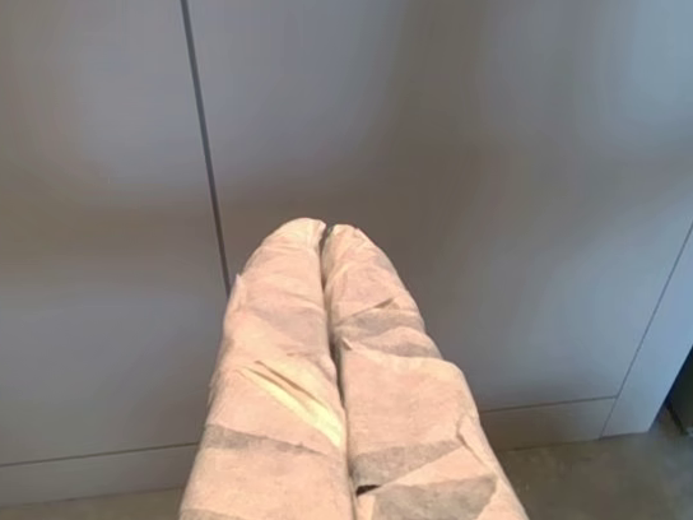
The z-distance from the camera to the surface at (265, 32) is 24 in.
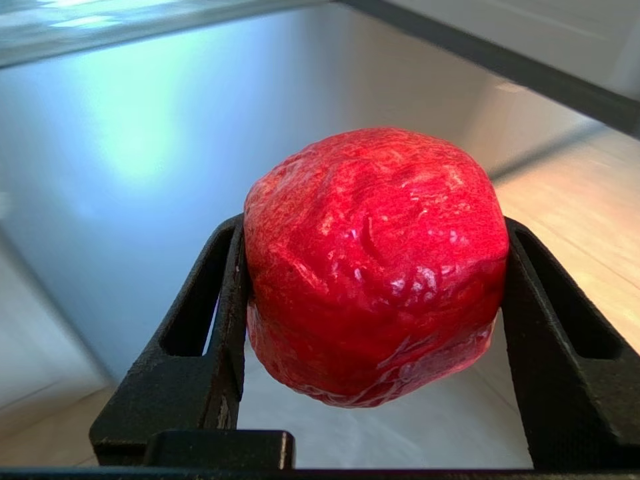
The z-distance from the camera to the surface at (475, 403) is 41 in.
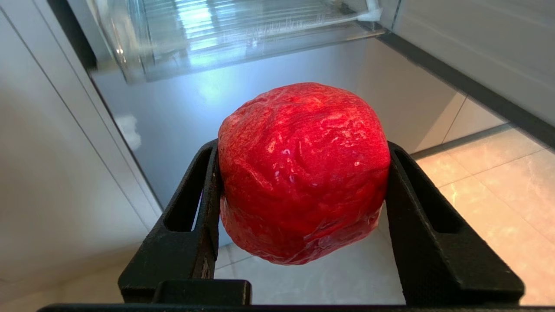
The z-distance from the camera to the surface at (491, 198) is 50 in.
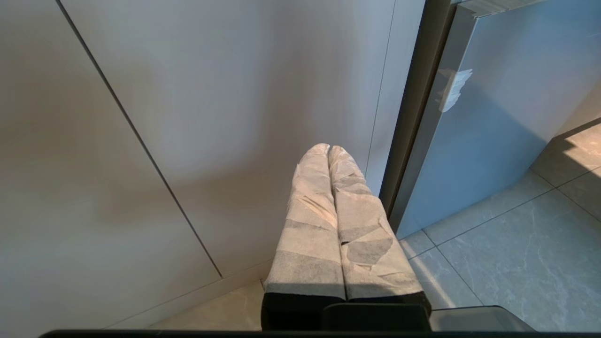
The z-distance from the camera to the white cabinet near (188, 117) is 20 in.
